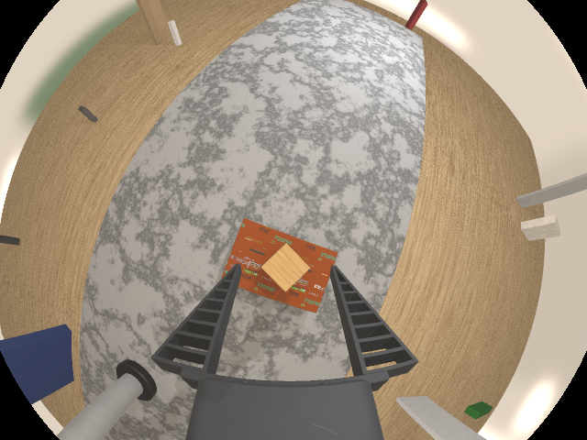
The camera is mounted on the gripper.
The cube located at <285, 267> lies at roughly 20.7 cm from the camera.
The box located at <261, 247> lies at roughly 24.4 cm from the camera.
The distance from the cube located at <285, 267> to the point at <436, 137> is 183.5 cm.
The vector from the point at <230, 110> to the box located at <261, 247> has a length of 25.4 cm.
